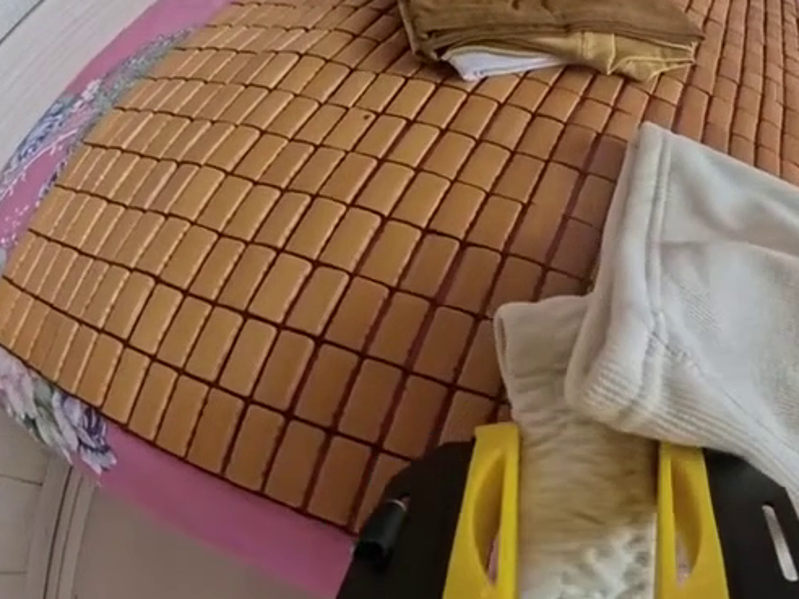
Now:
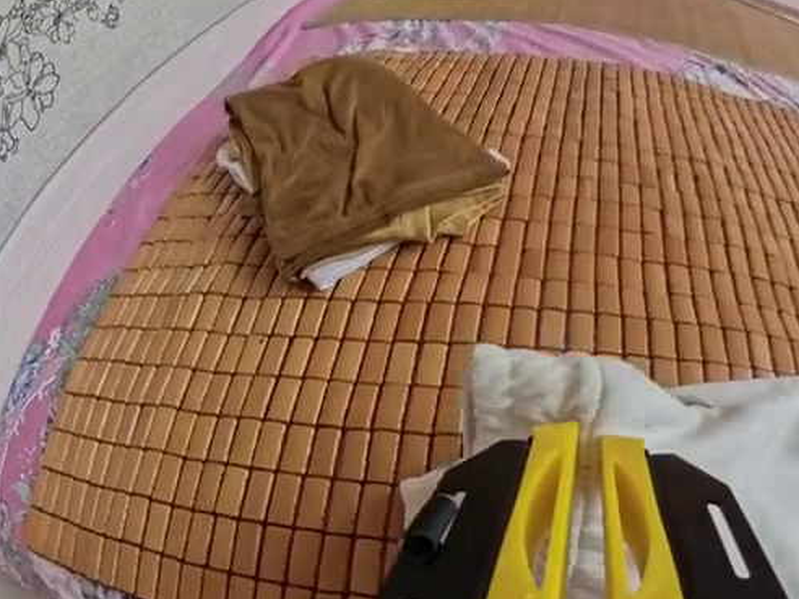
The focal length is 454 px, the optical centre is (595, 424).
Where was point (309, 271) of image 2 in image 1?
[454, 54]
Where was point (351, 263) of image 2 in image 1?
[507, 63]
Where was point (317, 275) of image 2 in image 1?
[463, 61]
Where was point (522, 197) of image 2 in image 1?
[705, 71]
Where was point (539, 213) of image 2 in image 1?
[724, 93]
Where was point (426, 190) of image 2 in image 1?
[615, 18]
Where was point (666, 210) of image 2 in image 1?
out of view
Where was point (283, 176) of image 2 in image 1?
out of view
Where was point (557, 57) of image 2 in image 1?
out of view
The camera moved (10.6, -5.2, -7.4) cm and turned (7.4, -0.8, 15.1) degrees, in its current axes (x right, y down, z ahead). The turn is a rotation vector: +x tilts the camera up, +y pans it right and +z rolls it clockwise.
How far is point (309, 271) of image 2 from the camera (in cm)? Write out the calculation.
In image 1: (454, 54)
Lens distortion: too large to triangulate
Depth by eye ~ 35.1 cm
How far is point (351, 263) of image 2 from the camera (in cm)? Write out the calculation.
In image 1: (507, 63)
Lens distortion: too large to triangulate
Depth by eye ~ 37.1 cm
